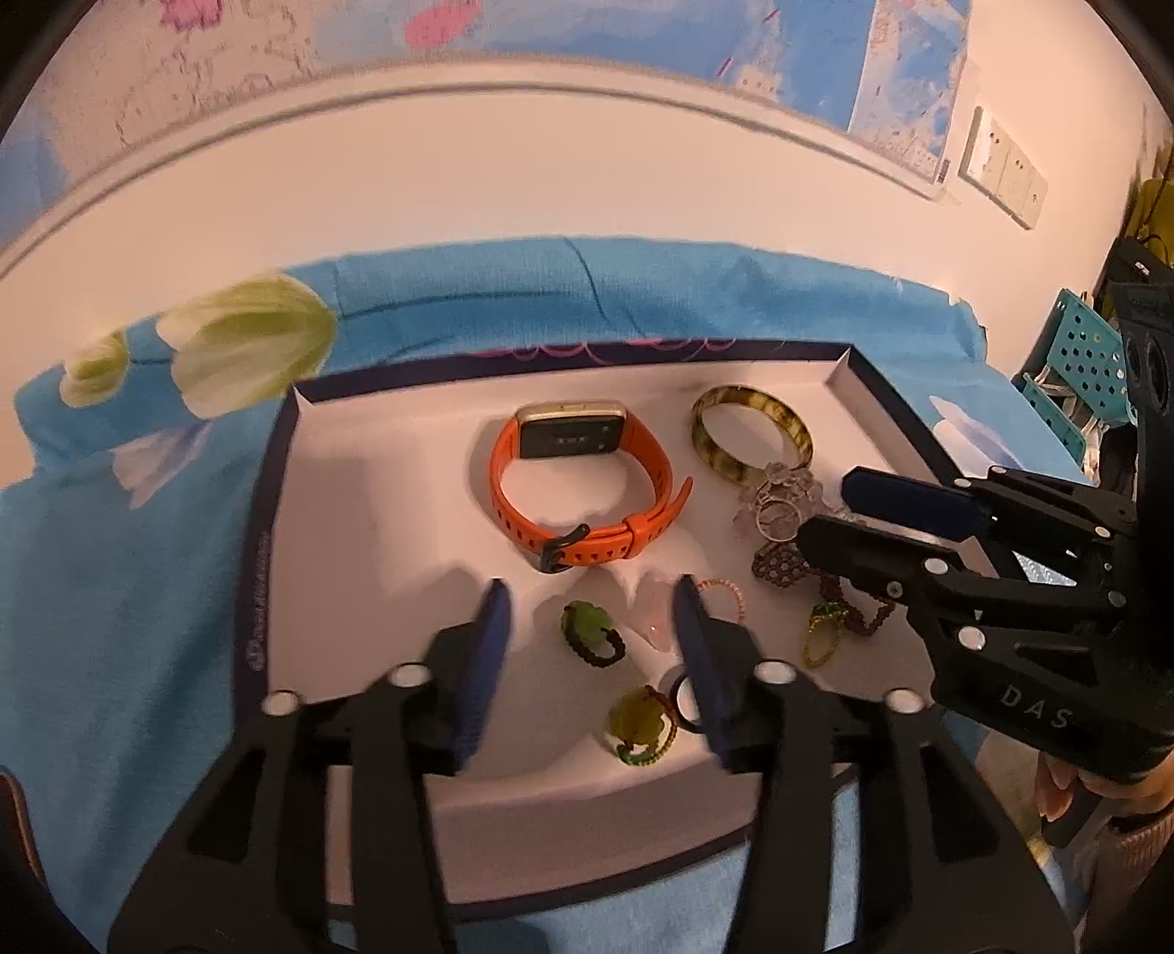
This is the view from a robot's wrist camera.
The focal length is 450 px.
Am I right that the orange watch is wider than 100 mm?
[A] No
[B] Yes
[A]
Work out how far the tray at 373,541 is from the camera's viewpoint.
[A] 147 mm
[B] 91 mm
[A]
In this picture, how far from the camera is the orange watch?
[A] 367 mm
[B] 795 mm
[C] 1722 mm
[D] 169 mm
[D]
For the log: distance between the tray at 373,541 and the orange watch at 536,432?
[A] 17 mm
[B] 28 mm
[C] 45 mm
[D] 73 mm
[D]
